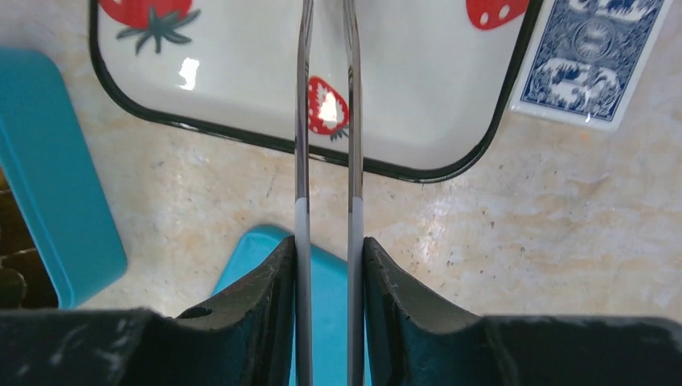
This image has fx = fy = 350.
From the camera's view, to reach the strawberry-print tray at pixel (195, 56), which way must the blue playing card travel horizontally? Left.
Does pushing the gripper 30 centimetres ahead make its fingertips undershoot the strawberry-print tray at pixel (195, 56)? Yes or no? No.
